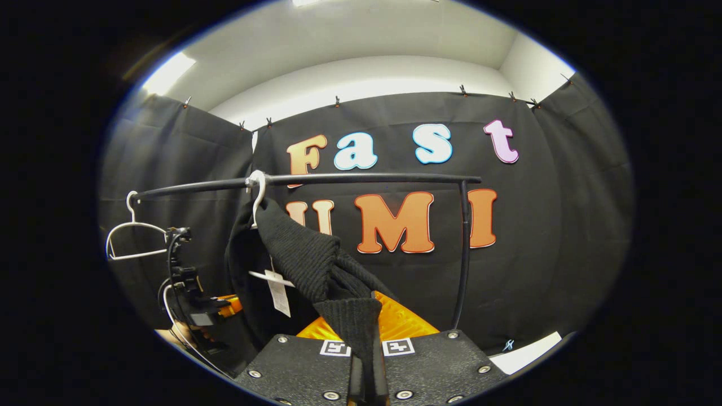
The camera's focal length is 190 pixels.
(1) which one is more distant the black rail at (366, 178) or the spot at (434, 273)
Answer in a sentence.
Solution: In terms of distance to the camera, between the black rail at (366, 178) and the spot at (434, 273) the larger belongs to the spot at (434, 273).
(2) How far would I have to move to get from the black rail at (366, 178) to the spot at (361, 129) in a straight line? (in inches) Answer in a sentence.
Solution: As the crow flies, the black rail at (366, 178) to the spot at (361, 129) is 29.8 inches.
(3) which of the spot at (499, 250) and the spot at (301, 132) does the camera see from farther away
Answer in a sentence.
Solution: Of the spot at (499, 250) and the spot at (301, 132), the more distant from the viewpoint is the spot at (301, 132).
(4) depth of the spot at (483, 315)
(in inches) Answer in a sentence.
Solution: From where the picture was taken, the spot at (483, 315) is about 26.7 inches away.
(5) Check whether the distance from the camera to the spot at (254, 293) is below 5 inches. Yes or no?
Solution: no
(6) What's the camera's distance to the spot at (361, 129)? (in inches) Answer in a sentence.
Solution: From the lens, the spot at (361, 129) is about 36.6 inches away.
